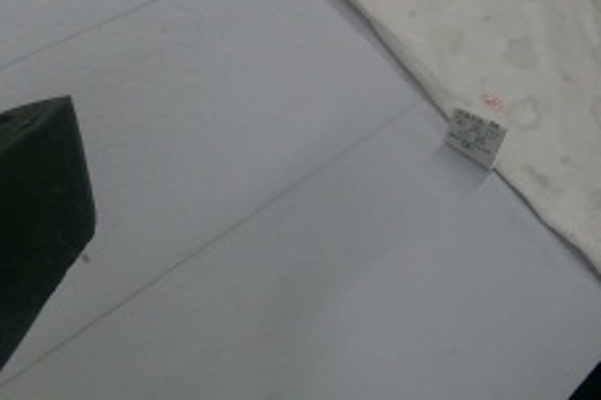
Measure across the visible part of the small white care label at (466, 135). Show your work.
True span ≈ 1.7 cm
Edge pixels: (450, 129), (496, 147)
Span in pixels = √((496 − 450)² + (147 − 129)²) = 49 px
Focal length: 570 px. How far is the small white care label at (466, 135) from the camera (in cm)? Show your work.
Depth = focal length × true span / span in pixels = 570 × 1.7 / 49 = 19.8 cm
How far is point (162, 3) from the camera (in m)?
0.218
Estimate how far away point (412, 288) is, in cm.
18.4
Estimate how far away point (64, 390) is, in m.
0.151
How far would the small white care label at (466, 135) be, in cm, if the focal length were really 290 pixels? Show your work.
Depth = focal length × true span / span in pixels = 290 × 1.7 / 49 = 10.1 cm
